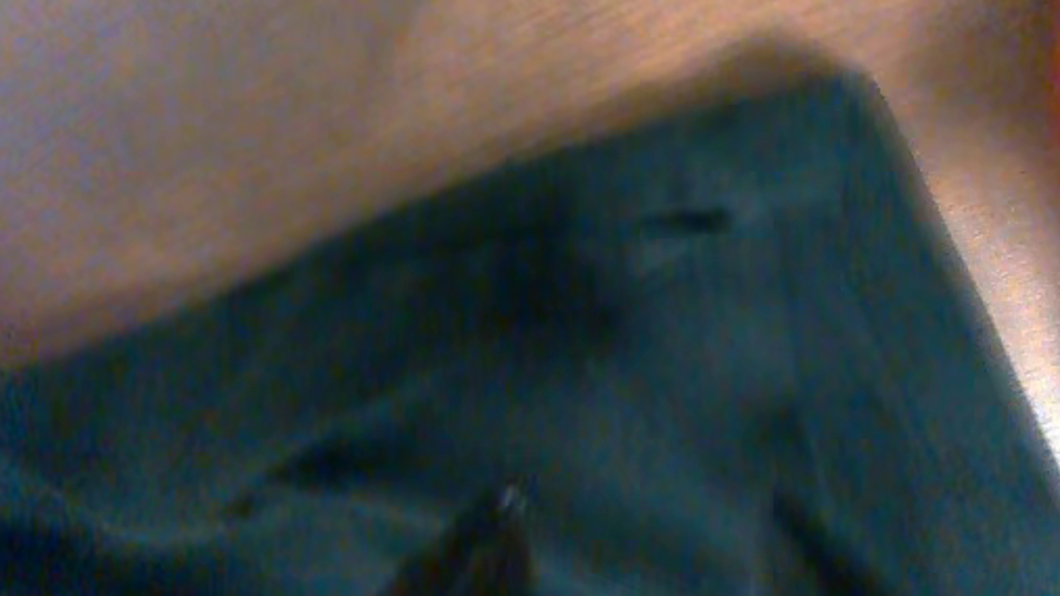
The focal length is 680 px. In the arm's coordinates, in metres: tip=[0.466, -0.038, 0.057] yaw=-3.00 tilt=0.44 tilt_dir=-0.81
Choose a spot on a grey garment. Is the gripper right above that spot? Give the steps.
Grey garment: pixel (655, 329)
Where the gripper would land: (702, 419)
Offset right in the image ≈ -0.010 m
Offset up in the image ≈ 0.020 m
Image right, in the arm's axes = (cos(yaw), sin(yaw)) = (cos(-3.00), sin(-3.00)) = (-0.990, -0.141)
Image up, in the arm's axes = (-sin(yaw), cos(yaw)) = (0.141, -0.990)
Move = offset right · image right + offset up · image up = -0.010 · (-0.990, -0.141) + 0.020 · (0.141, -0.990) = (0.013, -0.018) m
Goal = tip + move = (0.466, -0.038) + (0.013, -0.018) = (0.479, -0.056) m
Distance to move = √(0.013² + (-0.018)²) = 0.022 m
Lined up (within 0.02 m)? 0.022 ≥ 0.02, so no
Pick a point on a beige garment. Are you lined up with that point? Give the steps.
Beige garment: pixel (260, 63)
Where the gripper would land: (702, 419)
Offset right in the image ≈ -0.118 m
Offset up in the image ≈ 0.085 m
Image right, in the arm's axes = (cos(yaw), sin(yaw)) = (cos(-3.00), sin(-3.00)) = (-0.990, -0.141)
Image up, in the arm's axes = (-sin(yaw), cos(yaw)) = (0.141, -0.990)
Move = offset right · image right + offset up · image up = -0.118 · (-0.990, -0.141) + 0.085 · (0.141, -0.990) = (0.129, -0.068) m
Goal = tip + move = (0.466, -0.038) + (0.129, -0.068) = (0.595, -0.106) m
Distance to move = √(0.129² + (-0.068)²) = 0.146 m
Lined up (within 0.02 m)? 0.146 ≥ 0.02, so no
